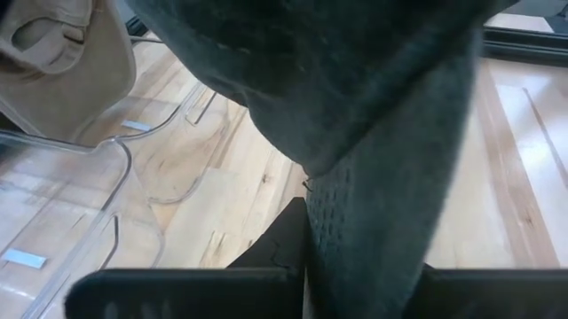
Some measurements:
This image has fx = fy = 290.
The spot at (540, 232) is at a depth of 26.9 cm.
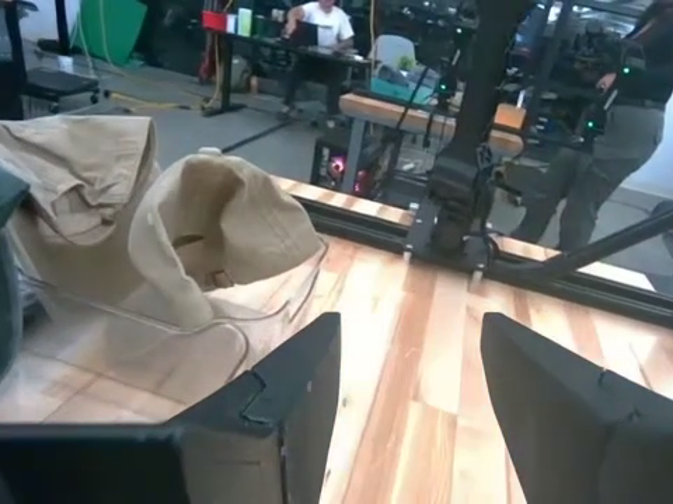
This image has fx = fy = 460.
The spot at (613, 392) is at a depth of 6.3 cm.
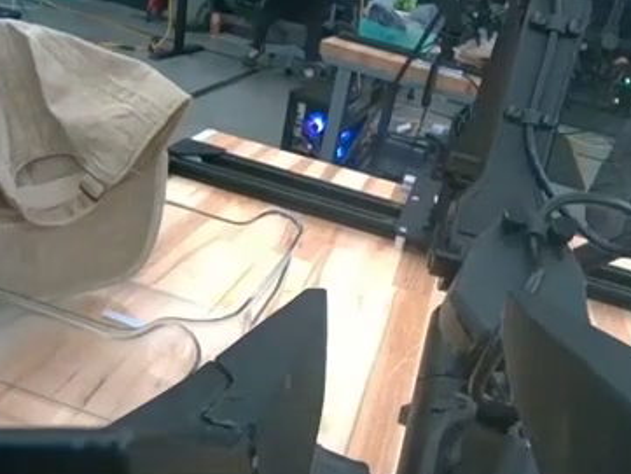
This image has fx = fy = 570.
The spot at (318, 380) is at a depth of 9.5 cm.
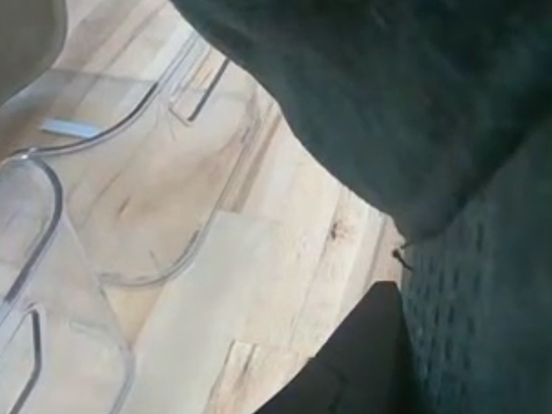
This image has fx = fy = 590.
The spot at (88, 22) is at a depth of 45.9 cm.
